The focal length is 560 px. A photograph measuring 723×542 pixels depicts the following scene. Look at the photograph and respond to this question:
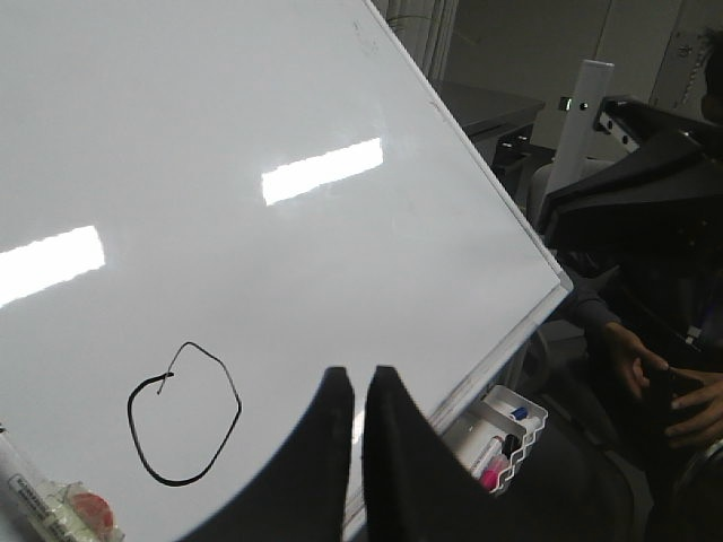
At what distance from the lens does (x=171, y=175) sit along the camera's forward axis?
1.396 ft

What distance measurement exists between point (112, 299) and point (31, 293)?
0.144 ft

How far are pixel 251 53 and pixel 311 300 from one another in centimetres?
27.8

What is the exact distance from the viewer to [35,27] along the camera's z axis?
416 millimetres

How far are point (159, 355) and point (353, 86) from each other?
42.8cm

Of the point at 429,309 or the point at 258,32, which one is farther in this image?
the point at 258,32

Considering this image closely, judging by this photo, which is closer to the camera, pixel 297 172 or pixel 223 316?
pixel 223 316

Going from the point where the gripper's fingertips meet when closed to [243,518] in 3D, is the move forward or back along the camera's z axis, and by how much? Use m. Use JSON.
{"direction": "back", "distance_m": 0.053}

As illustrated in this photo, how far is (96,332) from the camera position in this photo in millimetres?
331

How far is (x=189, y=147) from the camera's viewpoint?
45.1cm

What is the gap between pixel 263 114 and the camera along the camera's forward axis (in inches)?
20.96

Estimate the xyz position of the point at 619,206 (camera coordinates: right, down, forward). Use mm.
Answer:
(106, -17, 231)

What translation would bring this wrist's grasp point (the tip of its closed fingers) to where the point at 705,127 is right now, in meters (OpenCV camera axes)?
(0.153, -0.087, 0.134)

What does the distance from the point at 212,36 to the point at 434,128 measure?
0.322 m

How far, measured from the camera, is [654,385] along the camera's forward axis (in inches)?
41.65

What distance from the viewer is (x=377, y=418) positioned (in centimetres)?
9.2

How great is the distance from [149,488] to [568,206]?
0.262 metres

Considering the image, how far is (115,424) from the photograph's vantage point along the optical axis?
31.2 cm

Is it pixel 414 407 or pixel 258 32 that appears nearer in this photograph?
pixel 414 407

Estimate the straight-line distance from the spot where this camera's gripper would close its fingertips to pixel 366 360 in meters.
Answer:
0.346

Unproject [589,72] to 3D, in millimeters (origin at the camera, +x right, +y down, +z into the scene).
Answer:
(263, -204, 652)

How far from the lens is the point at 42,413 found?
0.293 m

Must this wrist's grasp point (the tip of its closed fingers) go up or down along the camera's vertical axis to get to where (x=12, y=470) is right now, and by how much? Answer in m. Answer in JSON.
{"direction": "down", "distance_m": 0.074}

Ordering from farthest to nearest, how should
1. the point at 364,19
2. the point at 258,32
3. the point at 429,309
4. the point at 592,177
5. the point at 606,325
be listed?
the point at 606,325, the point at 364,19, the point at 258,32, the point at 429,309, the point at 592,177

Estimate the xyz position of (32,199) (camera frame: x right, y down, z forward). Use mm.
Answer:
(-205, -31, 349)

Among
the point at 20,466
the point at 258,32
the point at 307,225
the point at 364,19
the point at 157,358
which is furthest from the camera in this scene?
the point at 364,19

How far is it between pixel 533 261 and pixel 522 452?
24.1cm
